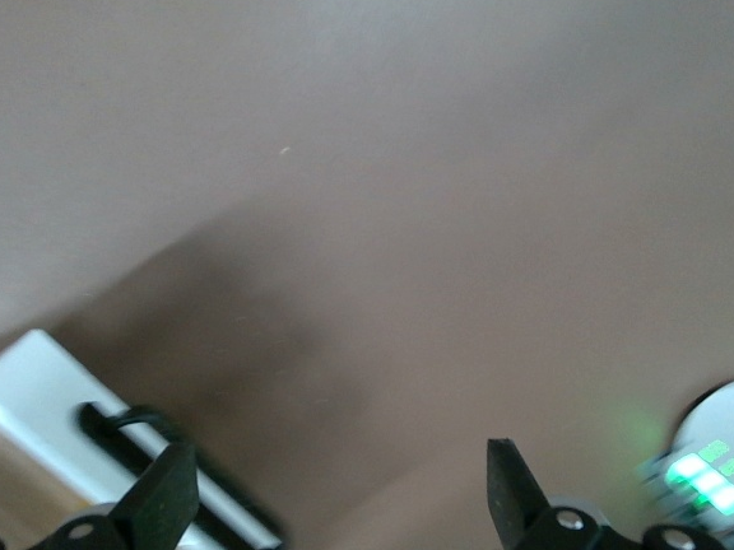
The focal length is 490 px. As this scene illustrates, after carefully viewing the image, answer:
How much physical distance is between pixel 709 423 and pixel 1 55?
806mm

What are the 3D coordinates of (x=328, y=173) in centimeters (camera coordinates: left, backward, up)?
(3.6, -45.3, 9.3)

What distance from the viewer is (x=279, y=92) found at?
42.4 centimetres

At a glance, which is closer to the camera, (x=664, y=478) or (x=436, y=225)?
(x=436, y=225)

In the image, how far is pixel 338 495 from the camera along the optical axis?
57.0cm

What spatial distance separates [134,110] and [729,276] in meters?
0.647

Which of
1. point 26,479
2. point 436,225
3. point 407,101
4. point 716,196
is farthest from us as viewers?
point 716,196

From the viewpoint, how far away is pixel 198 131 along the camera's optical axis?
1.391 ft

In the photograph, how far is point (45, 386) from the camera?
1.031ft

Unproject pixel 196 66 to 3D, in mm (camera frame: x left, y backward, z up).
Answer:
(141, -407, 173)

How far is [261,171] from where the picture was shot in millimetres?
443

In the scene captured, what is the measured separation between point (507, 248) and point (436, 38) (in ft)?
0.701

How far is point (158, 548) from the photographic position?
0.125 m

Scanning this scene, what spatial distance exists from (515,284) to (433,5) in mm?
281

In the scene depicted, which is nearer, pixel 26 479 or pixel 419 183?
pixel 26 479

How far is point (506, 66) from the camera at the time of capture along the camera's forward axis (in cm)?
44.6

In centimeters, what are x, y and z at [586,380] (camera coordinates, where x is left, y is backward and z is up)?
(-25.8, -57.3, -12.3)

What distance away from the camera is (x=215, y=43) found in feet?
1.327

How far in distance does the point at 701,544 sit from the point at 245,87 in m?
0.423

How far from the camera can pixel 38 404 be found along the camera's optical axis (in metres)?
0.300

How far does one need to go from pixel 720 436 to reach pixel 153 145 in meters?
0.686

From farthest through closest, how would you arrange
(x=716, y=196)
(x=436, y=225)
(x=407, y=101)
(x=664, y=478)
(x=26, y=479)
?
(x=664, y=478)
(x=716, y=196)
(x=436, y=225)
(x=407, y=101)
(x=26, y=479)

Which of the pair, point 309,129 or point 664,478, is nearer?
point 309,129
